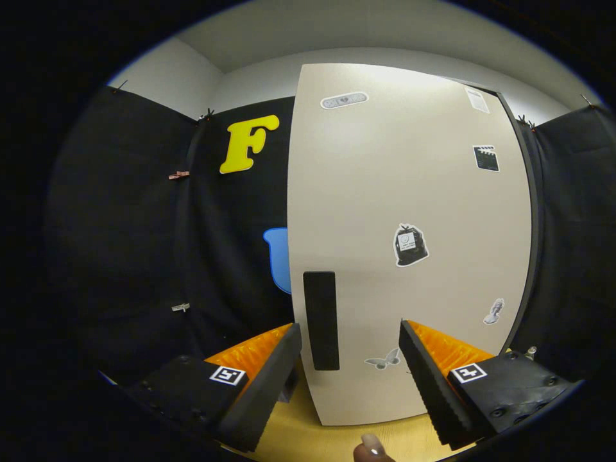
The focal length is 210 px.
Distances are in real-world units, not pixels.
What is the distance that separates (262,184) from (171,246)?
65.4 centimetres

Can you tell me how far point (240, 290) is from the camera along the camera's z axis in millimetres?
937

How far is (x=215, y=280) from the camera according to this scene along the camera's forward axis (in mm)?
977

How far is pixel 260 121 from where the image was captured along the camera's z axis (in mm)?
928

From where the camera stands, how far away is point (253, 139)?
3.081 feet

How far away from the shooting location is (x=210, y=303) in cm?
97.1

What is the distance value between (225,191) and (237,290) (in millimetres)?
546

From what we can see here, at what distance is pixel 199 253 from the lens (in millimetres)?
1006

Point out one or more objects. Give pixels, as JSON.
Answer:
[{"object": "tall beige shoe cabinet door", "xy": [409, 224]}]

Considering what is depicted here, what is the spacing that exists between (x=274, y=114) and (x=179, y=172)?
2.113 feet

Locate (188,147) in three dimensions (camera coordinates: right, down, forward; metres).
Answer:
(-0.765, -0.579, 1.053)

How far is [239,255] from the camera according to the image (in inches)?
37.69

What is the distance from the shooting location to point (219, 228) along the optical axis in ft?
3.24

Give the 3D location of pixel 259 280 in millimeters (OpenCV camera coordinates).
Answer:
(-228, 254, 922)

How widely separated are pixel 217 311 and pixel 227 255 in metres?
0.35
